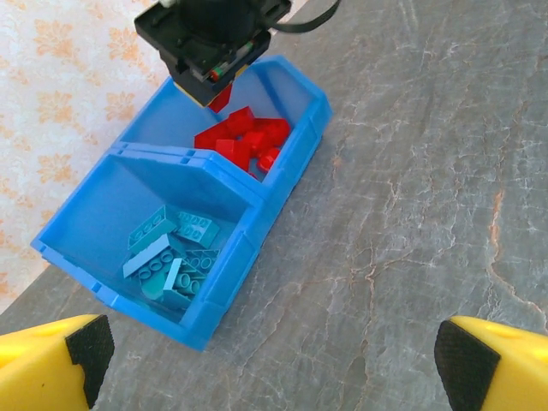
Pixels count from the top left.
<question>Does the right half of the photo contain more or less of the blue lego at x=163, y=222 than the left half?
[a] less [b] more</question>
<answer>[a]</answer>
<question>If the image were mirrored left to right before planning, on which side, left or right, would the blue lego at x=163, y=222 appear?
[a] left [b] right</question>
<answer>[b]</answer>
